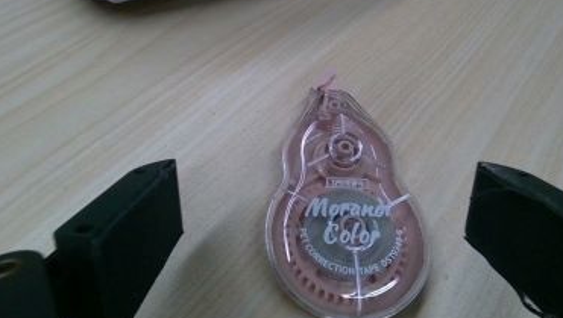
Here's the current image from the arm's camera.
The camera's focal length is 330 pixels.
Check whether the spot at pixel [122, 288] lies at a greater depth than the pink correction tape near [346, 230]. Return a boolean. false
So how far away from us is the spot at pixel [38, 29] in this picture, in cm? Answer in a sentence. The spot at pixel [38, 29] sits 15.4 cm from the camera.
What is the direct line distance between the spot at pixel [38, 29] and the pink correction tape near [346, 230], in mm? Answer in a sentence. The estimated distance from the pink correction tape near [346, 230] to the spot at pixel [38, 29] is 164 mm.
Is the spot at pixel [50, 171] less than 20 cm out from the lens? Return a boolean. true
